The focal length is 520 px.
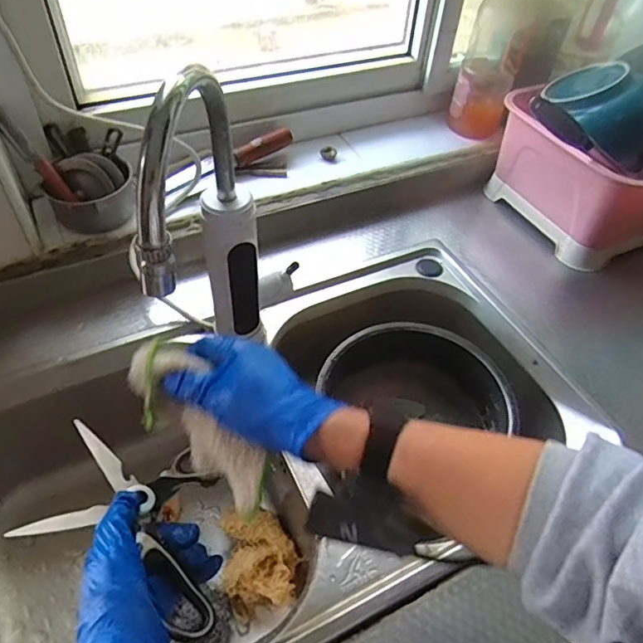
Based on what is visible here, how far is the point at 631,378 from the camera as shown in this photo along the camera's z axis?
97.7cm

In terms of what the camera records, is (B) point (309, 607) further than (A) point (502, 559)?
Yes

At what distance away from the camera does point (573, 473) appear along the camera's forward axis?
299mm

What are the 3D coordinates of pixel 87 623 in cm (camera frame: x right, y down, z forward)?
(-14.6, 18.9, 32.4)

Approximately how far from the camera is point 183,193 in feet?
2.347

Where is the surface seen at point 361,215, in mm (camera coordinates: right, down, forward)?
(69, -183, 902)

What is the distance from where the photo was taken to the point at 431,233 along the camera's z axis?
85.8cm

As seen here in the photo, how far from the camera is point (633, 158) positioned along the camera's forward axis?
777 millimetres

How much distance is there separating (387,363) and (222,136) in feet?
1.478

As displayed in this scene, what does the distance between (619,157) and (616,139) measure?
0.064 m

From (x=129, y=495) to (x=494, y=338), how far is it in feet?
1.627

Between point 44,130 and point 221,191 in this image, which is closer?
point 221,191

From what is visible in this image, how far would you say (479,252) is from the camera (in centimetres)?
83.5

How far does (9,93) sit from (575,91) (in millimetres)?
820

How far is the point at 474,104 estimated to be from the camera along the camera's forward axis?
83.8 cm

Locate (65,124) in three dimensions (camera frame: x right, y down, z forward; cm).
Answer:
(-32.2, -24.7, 65.5)

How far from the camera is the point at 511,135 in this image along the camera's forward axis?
0.795 metres

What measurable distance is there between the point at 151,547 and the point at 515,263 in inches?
27.17

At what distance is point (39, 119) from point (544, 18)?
2.388 feet

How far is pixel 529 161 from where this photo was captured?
0.769 metres

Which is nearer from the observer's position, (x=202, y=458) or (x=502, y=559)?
(x=502, y=559)

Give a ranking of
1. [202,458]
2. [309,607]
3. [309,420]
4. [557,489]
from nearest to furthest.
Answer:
[557,489] → [309,420] → [202,458] → [309,607]

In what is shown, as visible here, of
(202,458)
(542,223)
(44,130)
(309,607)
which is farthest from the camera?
(542,223)
